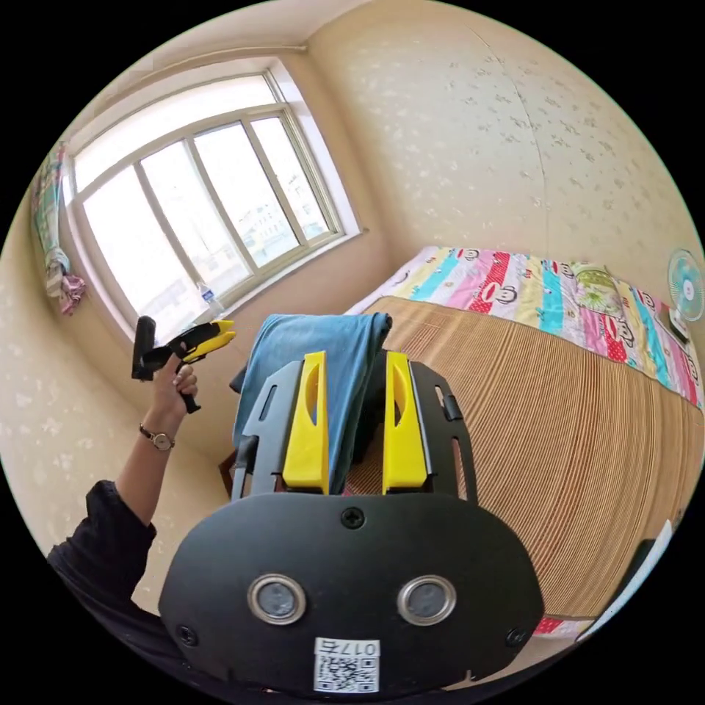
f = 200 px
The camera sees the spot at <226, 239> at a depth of 120.7 centimeters.
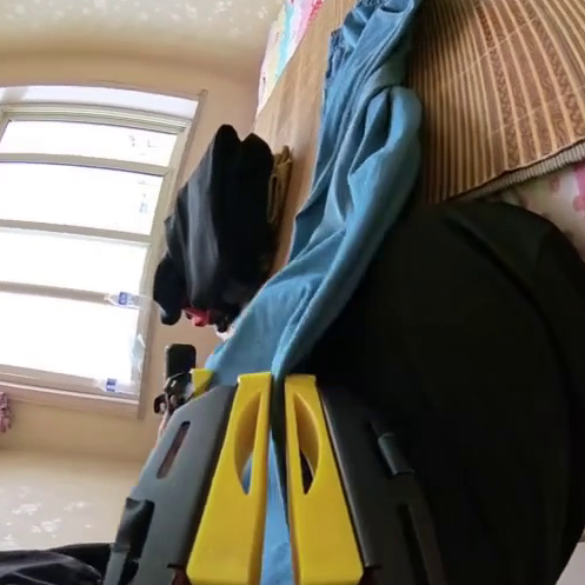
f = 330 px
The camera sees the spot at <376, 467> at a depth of 7.3 centimeters.
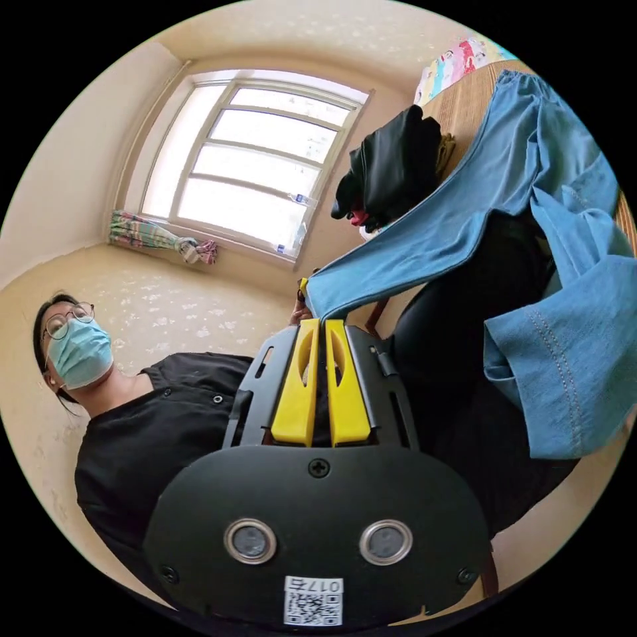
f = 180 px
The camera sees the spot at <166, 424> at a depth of 18.1 centimeters.
